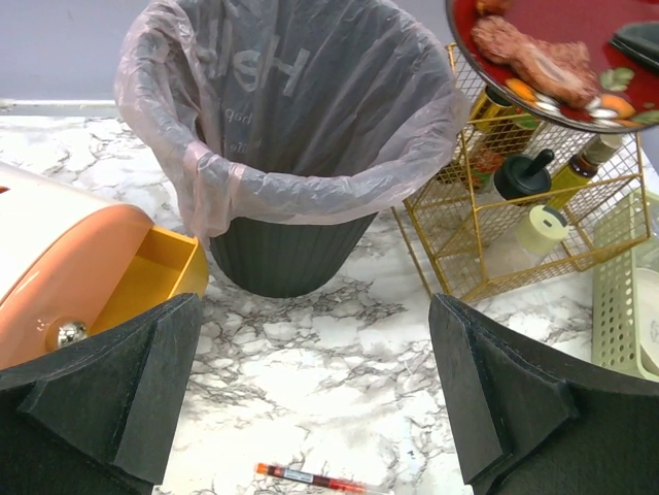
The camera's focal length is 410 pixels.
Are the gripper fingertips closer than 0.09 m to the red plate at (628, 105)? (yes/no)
No
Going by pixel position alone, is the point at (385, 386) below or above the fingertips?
Below
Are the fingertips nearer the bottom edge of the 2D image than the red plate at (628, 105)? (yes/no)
Yes
